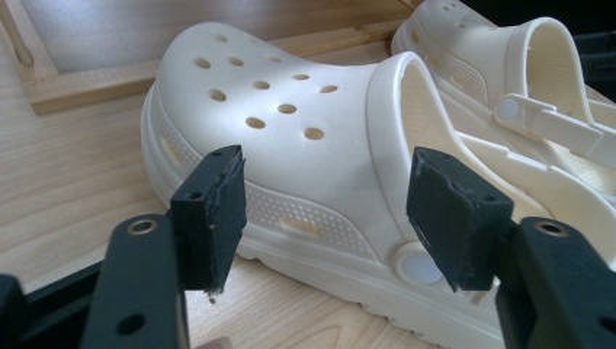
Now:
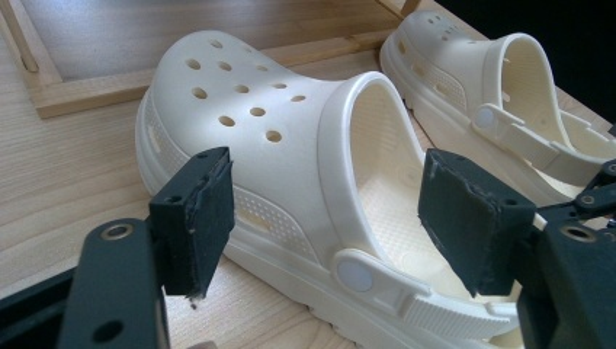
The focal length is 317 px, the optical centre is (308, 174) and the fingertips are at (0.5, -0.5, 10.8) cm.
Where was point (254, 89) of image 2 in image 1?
[275, 83]
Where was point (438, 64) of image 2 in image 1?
[455, 53]
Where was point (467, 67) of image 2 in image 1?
[487, 56]
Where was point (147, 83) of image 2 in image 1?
[150, 76]
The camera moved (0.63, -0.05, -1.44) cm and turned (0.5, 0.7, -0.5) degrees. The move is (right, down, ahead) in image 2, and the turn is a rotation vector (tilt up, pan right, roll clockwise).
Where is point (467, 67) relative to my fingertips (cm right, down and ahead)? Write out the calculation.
Match in image 1: (487, 56)
Lens distortion: small, but the parallax is too slight for a reliable depth
Estimated depth ~ 26.9 cm
Right of the camera ~ 13.6 cm
Down from the camera ~ -9.2 cm
Offset = (right, down, depth) - fingertips = (13.6, -9.2, 26.9) - (0.5, -0.5, 10.8) = (13.1, -8.7, 16.1) cm
Between the fingers? no
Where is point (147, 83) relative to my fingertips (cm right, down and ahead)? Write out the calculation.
Match in image 1: (150, 76)
Lens distortion: small
Corrected for the turn = (150, 76) rotated by (-0.5, -0.7, 0.5) degrees = (146, 77)
Shift in y = 77 - 83 = -6 px, too small to triangulate
Estimated depth ~ 23.4 cm
Right of the camera = (x - centre x) * depth / focal length = (147 - 308) * 23.4 / 317 = -11.9 cm
Down from the camera = (y - centre y) * depth / focal length = (83 - 174) * 23.4 / 317 = -6.7 cm
Offset = (right, down, depth) - fingertips = (-11.9, -6.7, 23.4) - (0.5, -0.5, 10.8) = (-12.4, -6.2, 12.6) cm
Between the fingers? no
